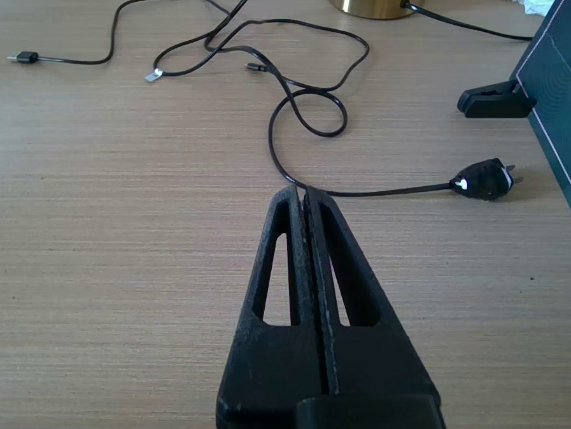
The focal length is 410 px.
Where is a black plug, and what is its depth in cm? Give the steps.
Position in the image: (484, 182)
Edge pixels: (476, 163), (494, 199)
Apparent span = sqrt((494 - 476)**2 + (199 - 163)**2) = 40 px
Real span ~ 3.2 cm
Distance = focal length * real span / apparent span = 410 * 3.2 / 40 = 32.8 cm
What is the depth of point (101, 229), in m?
0.323
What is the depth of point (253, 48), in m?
0.454
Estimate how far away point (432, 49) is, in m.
0.452
